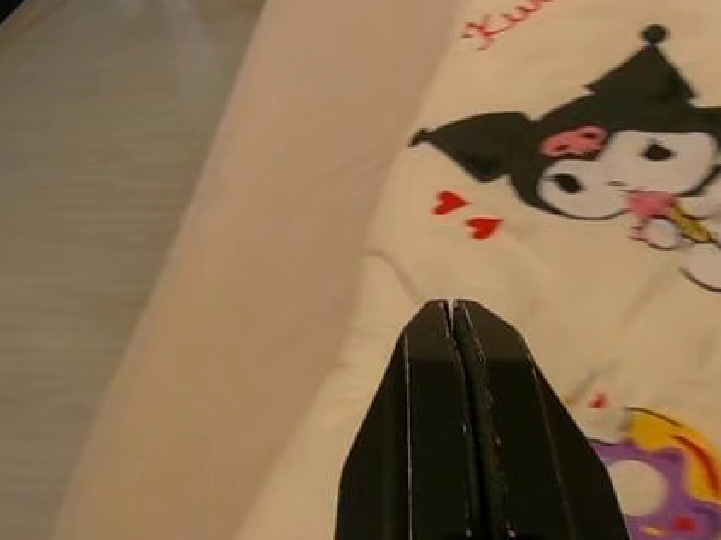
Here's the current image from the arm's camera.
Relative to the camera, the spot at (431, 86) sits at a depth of 59.5 cm.
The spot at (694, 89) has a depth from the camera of 48.7 cm.
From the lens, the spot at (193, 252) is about 68.0 cm away.
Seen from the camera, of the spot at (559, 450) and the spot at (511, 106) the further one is the spot at (511, 106).
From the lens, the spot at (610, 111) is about 49.8 cm away.
